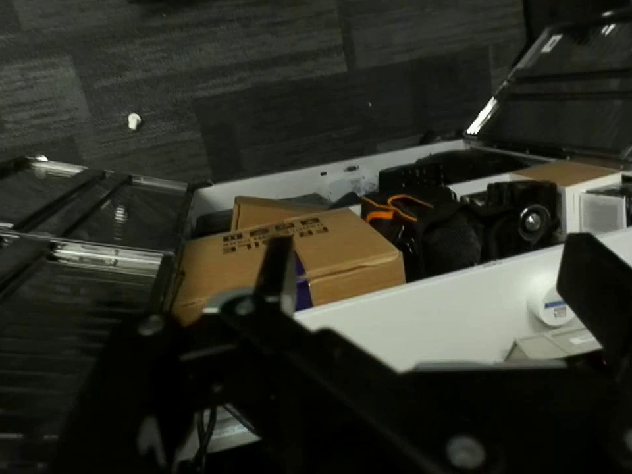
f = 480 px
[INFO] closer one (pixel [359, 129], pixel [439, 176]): pixel [439, 176]
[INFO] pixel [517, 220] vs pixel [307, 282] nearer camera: pixel [307, 282]
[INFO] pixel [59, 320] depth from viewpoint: 563 millimetres
